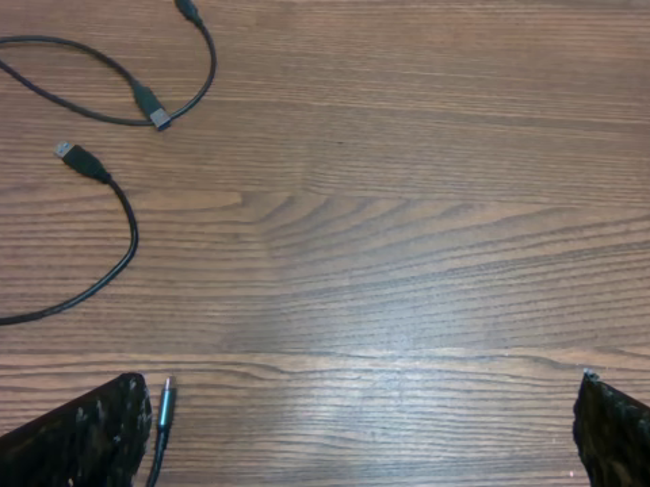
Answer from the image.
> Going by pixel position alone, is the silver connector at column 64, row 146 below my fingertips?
No.
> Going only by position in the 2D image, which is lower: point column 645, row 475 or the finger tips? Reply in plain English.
Point column 645, row 475 is lower in the 2D image.
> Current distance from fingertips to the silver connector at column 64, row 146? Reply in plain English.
The gap is 346 mm.
